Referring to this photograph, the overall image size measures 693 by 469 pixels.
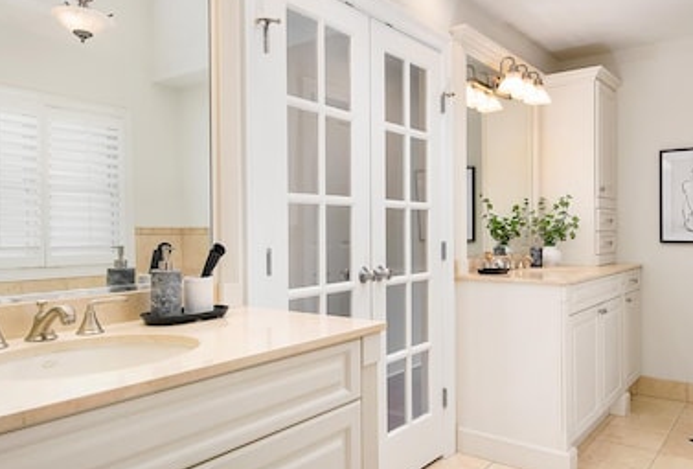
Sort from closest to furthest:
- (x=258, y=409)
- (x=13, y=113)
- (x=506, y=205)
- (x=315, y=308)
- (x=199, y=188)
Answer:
(x=258, y=409), (x=13, y=113), (x=199, y=188), (x=315, y=308), (x=506, y=205)

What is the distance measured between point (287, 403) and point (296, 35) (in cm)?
144

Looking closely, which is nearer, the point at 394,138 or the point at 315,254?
the point at 315,254

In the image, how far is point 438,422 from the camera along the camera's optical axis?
2.90m

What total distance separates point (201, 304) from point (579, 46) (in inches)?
140

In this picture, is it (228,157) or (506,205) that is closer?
(228,157)

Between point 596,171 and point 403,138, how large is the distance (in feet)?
5.58

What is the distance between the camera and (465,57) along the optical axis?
322 cm

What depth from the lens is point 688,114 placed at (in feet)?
13.1

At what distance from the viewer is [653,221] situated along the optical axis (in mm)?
4111

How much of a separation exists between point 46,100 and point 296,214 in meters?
0.95

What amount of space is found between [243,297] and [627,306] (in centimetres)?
291

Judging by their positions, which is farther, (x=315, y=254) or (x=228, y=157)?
(x=315, y=254)

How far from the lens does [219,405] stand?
42.3 inches

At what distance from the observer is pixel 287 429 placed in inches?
48.4

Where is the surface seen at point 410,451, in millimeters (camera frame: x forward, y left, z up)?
(2685, -292, -1007)

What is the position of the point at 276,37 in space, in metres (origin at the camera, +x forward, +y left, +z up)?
(2.03, 0.25, 0.68)

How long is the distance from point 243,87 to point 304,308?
82 cm

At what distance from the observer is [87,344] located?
134 centimetres

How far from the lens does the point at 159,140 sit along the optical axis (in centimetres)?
169

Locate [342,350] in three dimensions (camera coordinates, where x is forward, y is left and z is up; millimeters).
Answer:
(1400, 12, -281)

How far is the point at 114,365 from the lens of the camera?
1382 mm

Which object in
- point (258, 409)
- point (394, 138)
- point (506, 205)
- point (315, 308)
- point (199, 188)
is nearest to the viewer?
point (258, 409)
